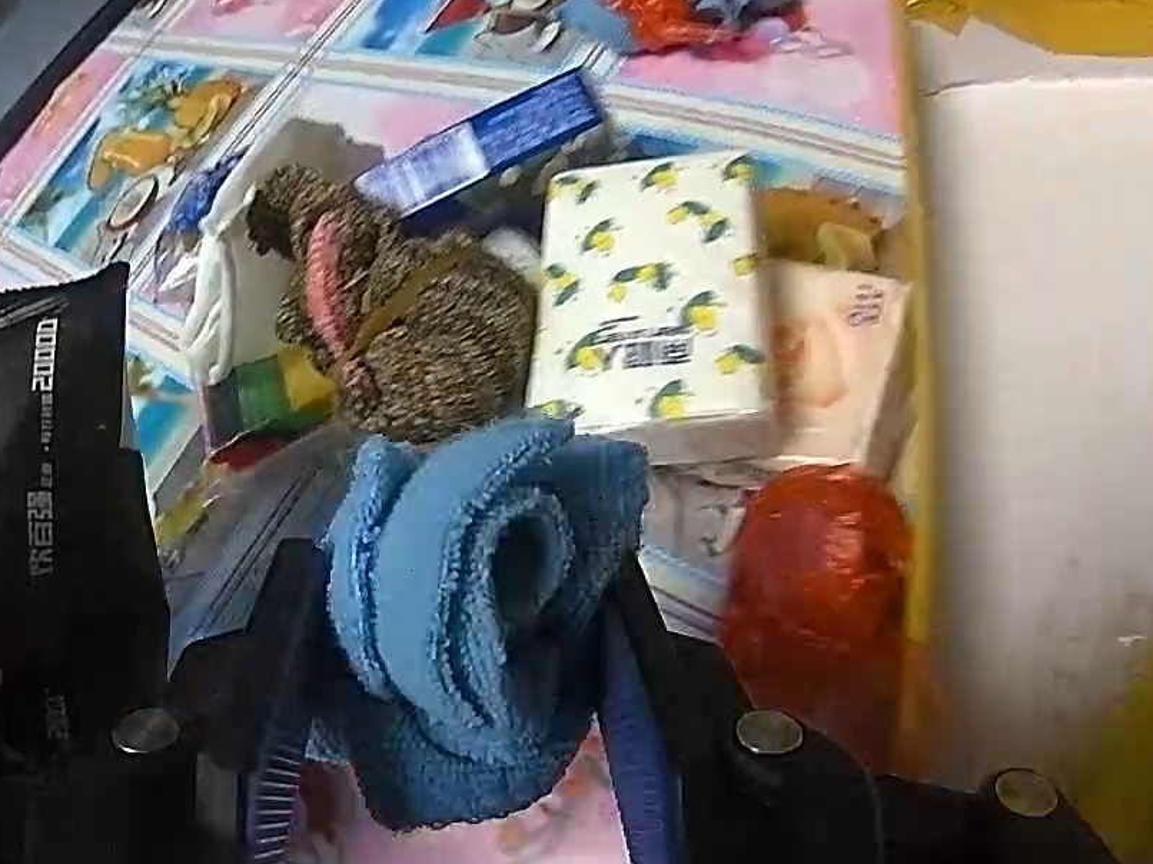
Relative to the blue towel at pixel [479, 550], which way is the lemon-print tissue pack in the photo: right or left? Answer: Right.
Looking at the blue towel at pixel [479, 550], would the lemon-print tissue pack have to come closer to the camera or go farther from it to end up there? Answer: Closer.
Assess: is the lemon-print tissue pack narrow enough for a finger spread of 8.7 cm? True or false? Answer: True.
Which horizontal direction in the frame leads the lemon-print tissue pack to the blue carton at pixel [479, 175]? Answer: Left.
